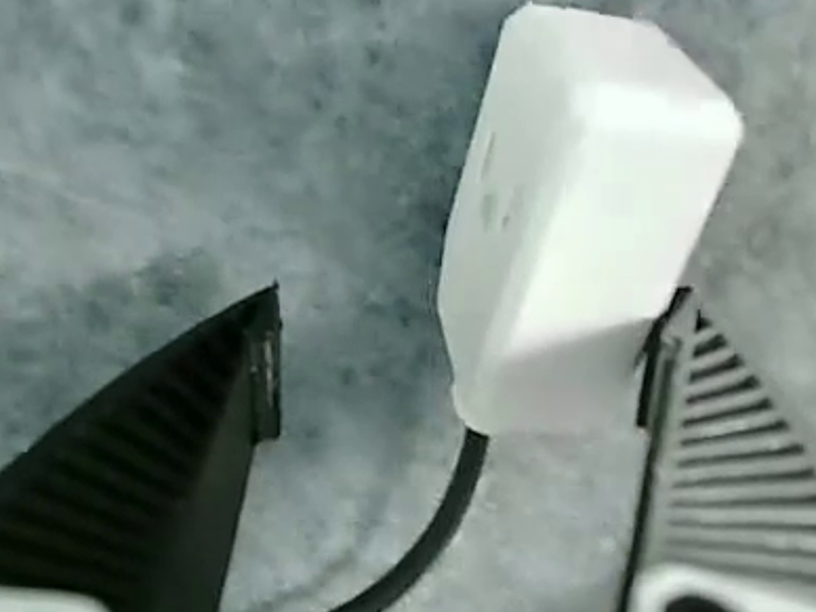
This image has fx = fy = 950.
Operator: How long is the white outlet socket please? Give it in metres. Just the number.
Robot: 0.053
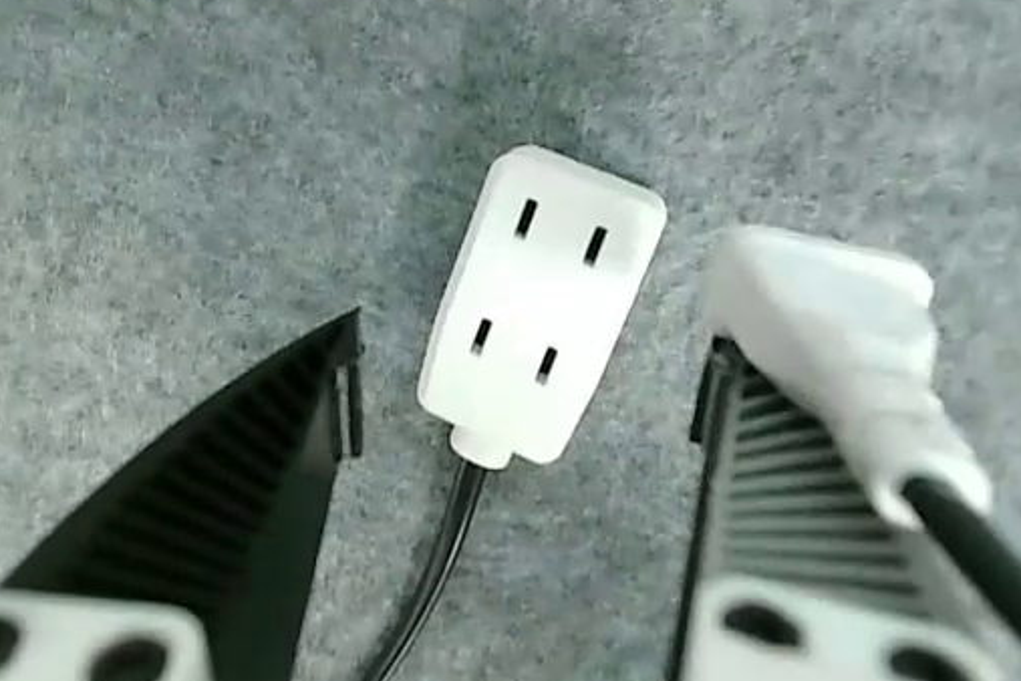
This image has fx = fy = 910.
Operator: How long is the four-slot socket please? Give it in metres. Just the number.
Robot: 0.061
